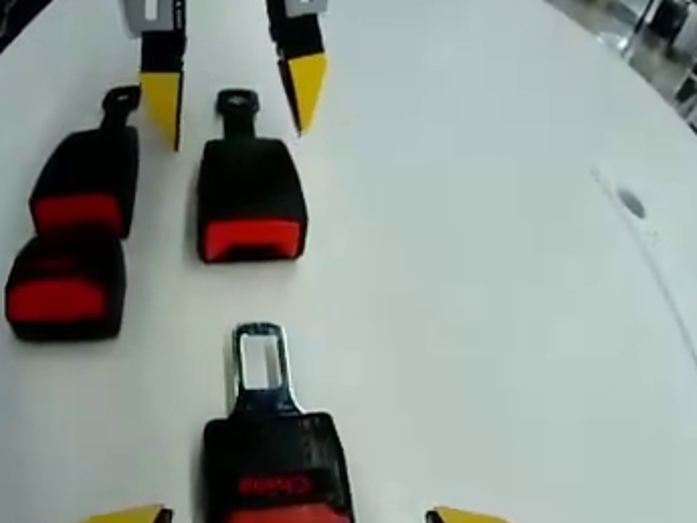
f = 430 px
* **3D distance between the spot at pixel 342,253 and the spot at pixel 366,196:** 1.9 inches
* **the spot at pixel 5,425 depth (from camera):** 5.0 inches
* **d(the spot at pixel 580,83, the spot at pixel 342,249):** 21.9 inches
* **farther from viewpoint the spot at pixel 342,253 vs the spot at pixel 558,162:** the spot at pixel 558,162
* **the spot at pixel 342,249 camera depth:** 8.9 inches
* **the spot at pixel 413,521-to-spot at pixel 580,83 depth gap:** 15.6 inches
